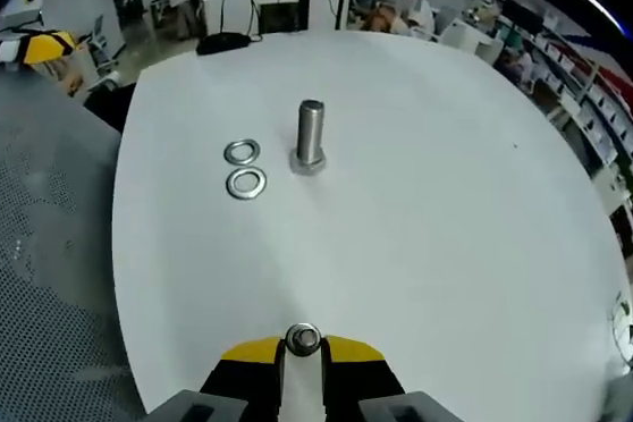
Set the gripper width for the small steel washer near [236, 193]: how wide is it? 1.4 in
